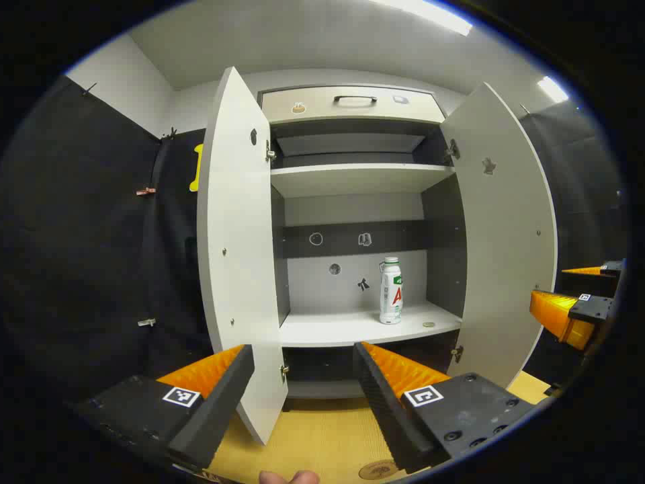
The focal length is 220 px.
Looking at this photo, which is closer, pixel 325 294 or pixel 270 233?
pixel 270 233

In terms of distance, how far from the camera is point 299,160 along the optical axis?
74.3 cm

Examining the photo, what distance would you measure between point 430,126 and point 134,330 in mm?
1426

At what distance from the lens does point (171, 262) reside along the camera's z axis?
0.857m

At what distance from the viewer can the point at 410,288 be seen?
28.88 inches

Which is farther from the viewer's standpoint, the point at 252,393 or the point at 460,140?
the point at 460,140

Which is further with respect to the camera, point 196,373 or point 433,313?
point 433,313

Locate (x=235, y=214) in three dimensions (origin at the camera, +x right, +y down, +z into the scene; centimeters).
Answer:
(-12.6, -4.6, 29.3)

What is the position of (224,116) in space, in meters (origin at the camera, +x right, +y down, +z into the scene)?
(-0.135, -0.208, 0.237)

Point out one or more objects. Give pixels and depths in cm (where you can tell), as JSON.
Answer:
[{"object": "white bottle", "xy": [390, 290], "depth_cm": 54.3}, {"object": "round wooden coaster", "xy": [378, 468]}, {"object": "wooden table", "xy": [317, 437]}, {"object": "small round disc", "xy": [429, 324], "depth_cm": 49.1}, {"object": "drawer", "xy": [348, 104], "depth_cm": 47.2}]

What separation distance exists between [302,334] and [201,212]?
1.433 ft

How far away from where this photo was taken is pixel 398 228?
741 millimetres

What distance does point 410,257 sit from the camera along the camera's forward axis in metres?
0.737

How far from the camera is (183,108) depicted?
0.949 m

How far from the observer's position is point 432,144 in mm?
556

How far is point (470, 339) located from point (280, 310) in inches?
20.11

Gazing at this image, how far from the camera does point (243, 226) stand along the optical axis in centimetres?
32.2

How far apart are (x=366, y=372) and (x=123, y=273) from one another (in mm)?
1022
